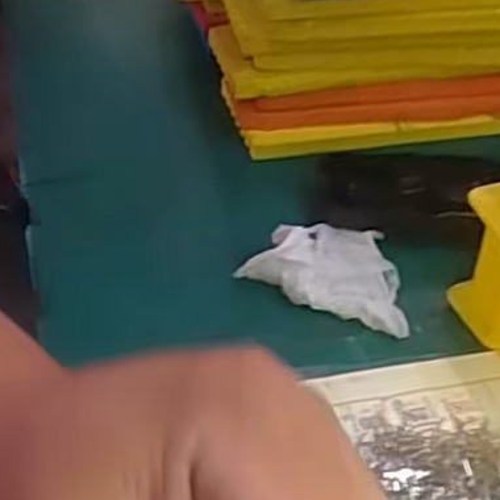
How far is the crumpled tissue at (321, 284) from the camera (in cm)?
42.4
